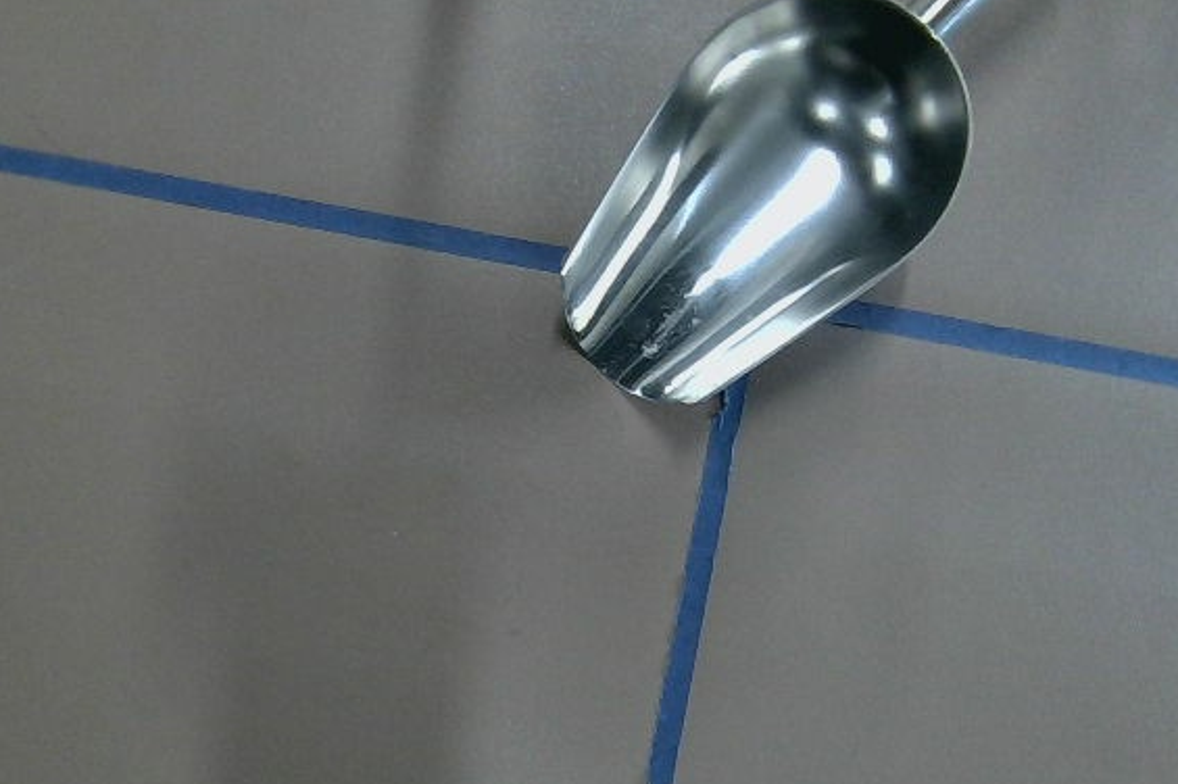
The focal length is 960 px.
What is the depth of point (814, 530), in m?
0.358
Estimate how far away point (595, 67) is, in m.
0.360
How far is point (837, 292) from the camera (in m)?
0.331
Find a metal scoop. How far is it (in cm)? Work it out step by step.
Position in the image: (799, 159)
Edge pixels: (669, 96), (909, 252)
Size in the image = sqrt((909 - 669)**2 + (252 - 96)**2) = 286 px
Real size ~ 9.7 cm
Depth = focal length * real size / size in the image = 960 * 9.7 / 286 = 32.6 cm
